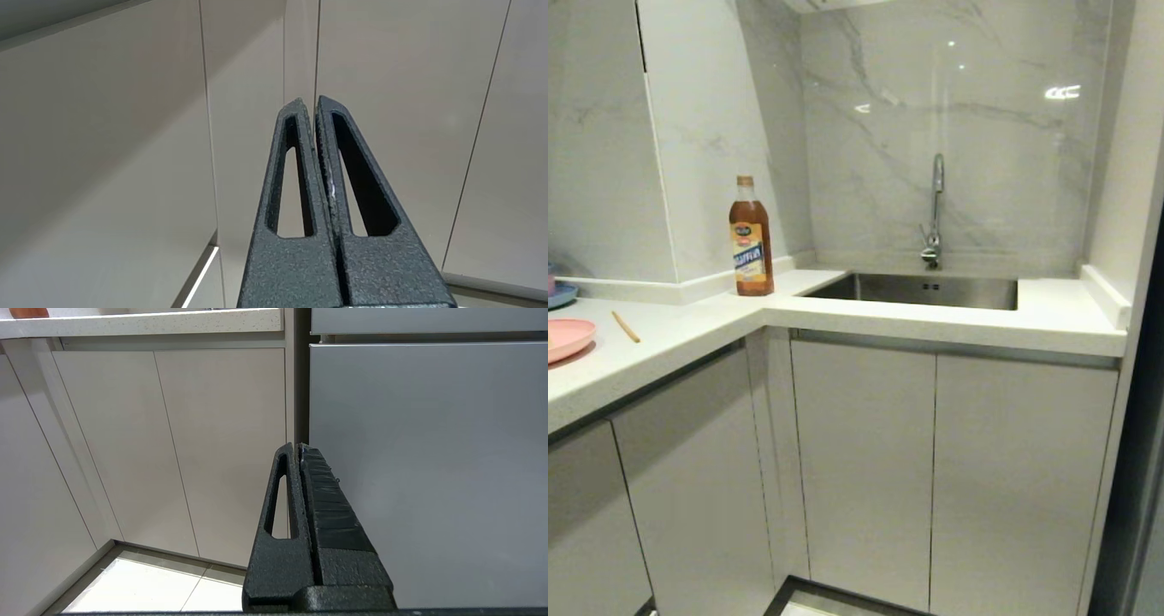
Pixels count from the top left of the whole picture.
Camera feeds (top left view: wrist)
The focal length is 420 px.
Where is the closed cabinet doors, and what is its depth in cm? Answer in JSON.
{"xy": [408, 110], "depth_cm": 80.6}
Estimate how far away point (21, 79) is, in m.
0.23
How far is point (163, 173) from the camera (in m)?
0.40
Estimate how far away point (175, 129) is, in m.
0.41
